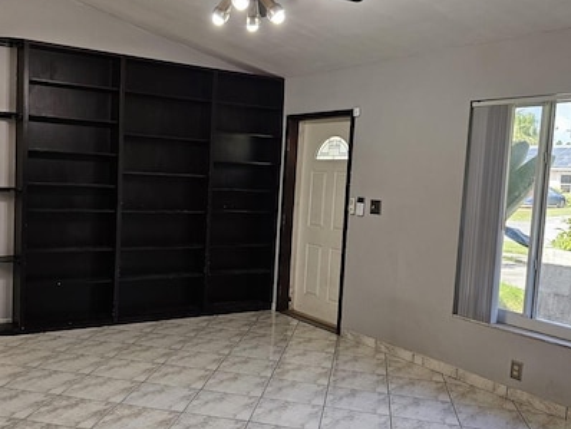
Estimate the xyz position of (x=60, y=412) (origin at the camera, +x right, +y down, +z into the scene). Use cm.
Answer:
(-130, 115, 315)

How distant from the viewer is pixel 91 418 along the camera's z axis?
123 inches

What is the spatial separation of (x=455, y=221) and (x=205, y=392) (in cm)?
217

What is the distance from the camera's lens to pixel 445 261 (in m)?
4.36

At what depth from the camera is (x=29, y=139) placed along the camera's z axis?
183 inches

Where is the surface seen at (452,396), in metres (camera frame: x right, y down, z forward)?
(1.11, 1.22, 3.92)

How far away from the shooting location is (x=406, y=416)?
3.53 metres

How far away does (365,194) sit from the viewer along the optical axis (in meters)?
5.05

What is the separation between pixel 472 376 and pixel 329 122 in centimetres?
266

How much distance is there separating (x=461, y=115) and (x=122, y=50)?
116 inches

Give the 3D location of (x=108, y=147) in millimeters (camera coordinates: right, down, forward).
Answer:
(-1625, -618, 5092)

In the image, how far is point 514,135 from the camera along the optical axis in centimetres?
403

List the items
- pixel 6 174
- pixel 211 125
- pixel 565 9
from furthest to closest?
1. pixel 211 125
2. pixel 6 174
3. pixel 565 9

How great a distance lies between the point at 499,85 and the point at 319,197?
2140 millimetres

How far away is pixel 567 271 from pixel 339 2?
228 cm

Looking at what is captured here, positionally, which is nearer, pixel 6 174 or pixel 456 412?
pixel 456 412

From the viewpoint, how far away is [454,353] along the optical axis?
4.30 meters

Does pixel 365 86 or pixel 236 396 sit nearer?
pixel 236 396

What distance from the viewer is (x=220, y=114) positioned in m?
5.74

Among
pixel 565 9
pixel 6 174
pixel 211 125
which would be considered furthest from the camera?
pixel 211 125

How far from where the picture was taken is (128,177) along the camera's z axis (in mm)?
5226

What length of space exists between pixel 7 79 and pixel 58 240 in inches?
56.1

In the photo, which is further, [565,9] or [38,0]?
[38,0]
